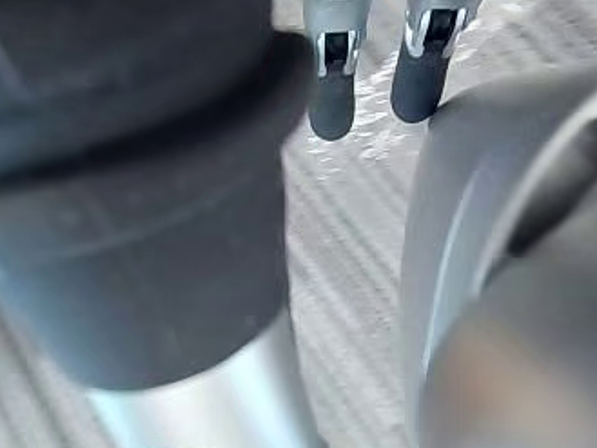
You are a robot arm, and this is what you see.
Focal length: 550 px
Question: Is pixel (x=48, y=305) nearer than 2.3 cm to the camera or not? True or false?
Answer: False.

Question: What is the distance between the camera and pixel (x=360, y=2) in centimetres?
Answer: 15.9

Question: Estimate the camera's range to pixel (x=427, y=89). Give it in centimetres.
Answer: 19.1

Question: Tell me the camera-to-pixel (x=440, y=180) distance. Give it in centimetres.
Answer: 14.5

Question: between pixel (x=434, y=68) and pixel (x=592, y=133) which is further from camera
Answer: pixel (x=434, y=68)

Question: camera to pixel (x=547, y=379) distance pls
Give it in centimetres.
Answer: 8.9

